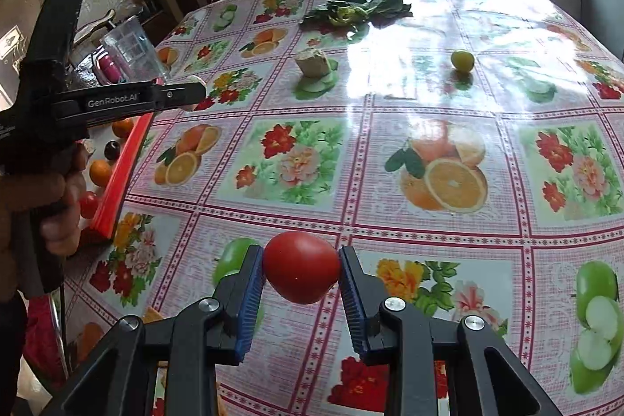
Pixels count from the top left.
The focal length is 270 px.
Input: In a nearest-first ordering of the orange at (458, 186) and the dark round fruit at (113, 146) by distance from the camera, would placing the dark round fruit at (113, 146) second be wrong or correct?
Output: correct
Input: Sweeping a vertical line from the image's left edge toward its right, would it reach the small yellow-green round fruit at (463, 60) before the dark round fruit at (113, 146)?
Output: no
Input: A gripper starting at the camera moves straight at a fixed speed. Which of the red tomato at (300, 264) or the small yellow-green round fruit at (463, 60) takes less time to reach?
Output: the red tomato
Input: If this photo were flipped left to right, which half would the small yellow-green round fruit at (463, 60) appear in, right or left?
Output: left
Input: In a selfie-style mirrored version of this photo, is the dark round fruit at (113, 146) on the left side?
Output: no
Input: Does nudging the orange at (458, 186) on its left side, as the camera sees it, move it farther or closer, relative to the red tomato at (300, 264)?
Output: farther
